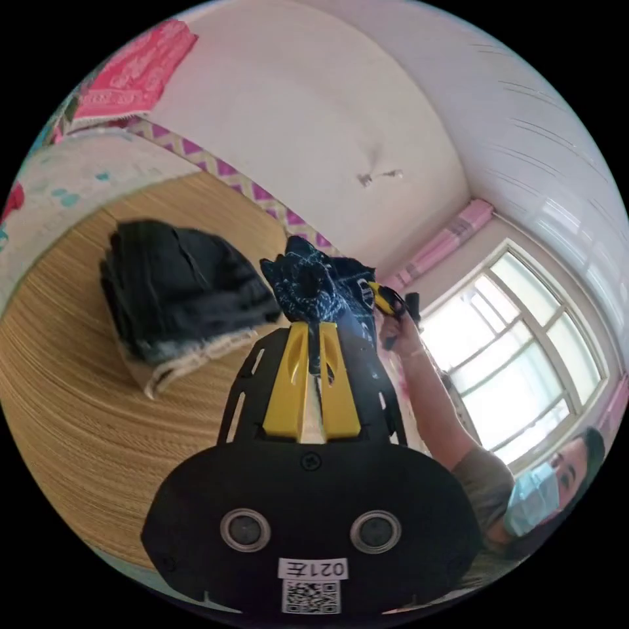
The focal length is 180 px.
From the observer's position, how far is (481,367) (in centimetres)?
151.8
